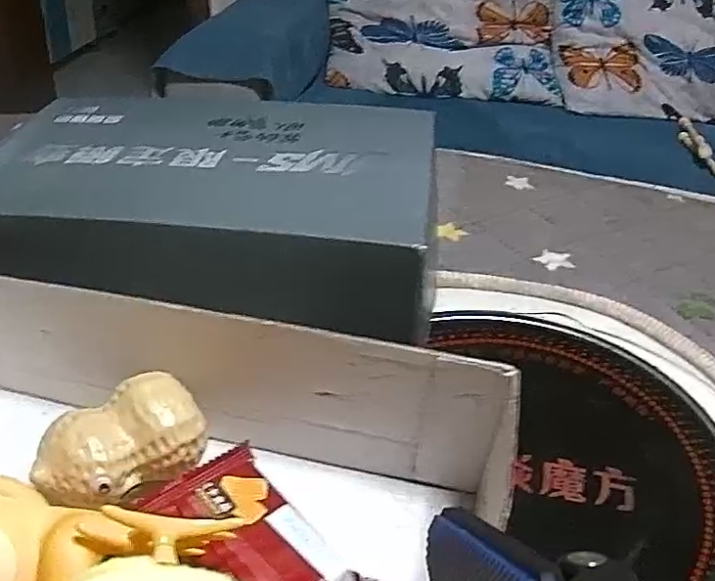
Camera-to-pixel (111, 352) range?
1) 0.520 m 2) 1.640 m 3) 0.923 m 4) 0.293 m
4
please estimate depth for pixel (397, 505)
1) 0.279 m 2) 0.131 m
1
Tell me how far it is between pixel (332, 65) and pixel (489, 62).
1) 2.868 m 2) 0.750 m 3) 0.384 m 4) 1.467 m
3
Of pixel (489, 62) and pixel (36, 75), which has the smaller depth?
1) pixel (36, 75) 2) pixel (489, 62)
2
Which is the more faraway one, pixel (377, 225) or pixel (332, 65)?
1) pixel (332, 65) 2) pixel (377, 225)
1
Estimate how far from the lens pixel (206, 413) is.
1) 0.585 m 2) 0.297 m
2
